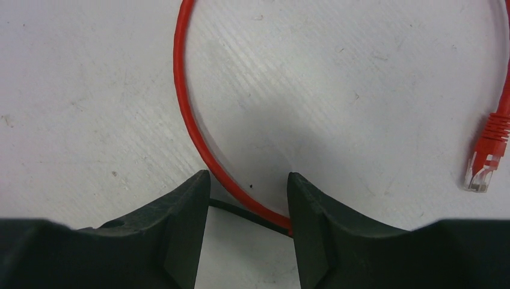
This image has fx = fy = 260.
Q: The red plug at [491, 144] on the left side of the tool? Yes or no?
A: no
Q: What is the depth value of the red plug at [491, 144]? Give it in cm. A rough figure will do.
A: 14 cm
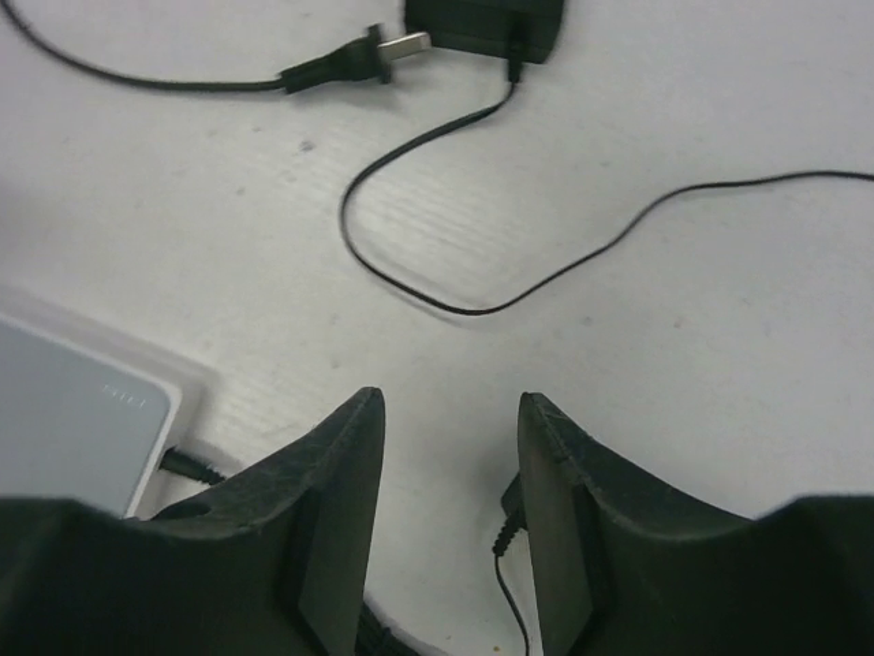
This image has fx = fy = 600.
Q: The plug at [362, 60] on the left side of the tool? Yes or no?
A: yes
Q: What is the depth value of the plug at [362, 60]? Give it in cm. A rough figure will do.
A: 21 cm
